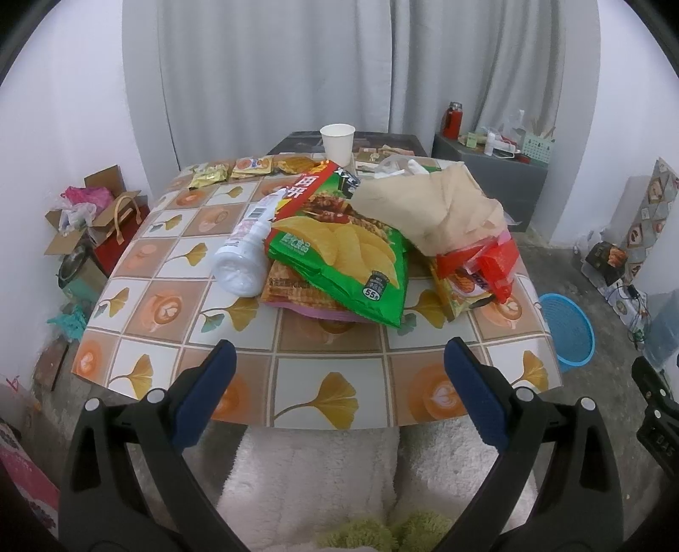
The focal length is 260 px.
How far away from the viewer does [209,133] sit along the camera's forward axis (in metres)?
1.063

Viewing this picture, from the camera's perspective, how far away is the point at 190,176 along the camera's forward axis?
1.828 feet

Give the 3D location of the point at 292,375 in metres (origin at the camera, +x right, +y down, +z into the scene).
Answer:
(-0.042, 0.091, 0.211)

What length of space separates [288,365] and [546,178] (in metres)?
1.581

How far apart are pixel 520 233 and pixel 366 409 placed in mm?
1453

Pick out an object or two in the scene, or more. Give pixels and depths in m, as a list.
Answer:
- red wrapper (488, 263): 0.239 m
- tiled table (330, 390): 0.202 m
- white paper cup (337, 142): 0.497 m
- white bottle (248, 250): 0.237 m
- green chip bag (339, 259): 0.217 m

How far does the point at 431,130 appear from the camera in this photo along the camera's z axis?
1062 mm

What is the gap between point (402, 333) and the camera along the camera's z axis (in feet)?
0.802

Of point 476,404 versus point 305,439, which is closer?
point 476,404

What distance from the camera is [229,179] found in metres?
0.523

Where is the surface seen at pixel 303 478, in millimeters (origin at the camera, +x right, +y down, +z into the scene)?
(-31, 171, 162)

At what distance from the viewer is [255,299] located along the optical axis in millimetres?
274

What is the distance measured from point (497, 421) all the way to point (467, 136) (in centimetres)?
126.1

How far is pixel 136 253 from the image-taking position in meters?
0.335

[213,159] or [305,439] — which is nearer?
[305,439]

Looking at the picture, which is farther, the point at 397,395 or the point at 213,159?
the point at 213,159

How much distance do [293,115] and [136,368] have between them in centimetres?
119.0

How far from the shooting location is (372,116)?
1007mm
